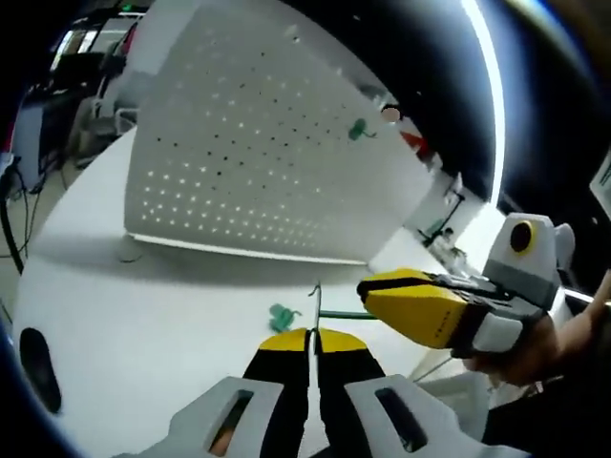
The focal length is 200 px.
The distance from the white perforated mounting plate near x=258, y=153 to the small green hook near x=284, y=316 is 26.2 centimetres.
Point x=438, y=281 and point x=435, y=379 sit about 39.0 centimetres from each other.
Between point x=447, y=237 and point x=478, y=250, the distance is 120.4 centimetres.
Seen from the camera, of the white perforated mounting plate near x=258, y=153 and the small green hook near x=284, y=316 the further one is the small green hook.
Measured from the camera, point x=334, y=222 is 46.2 centimetres away.
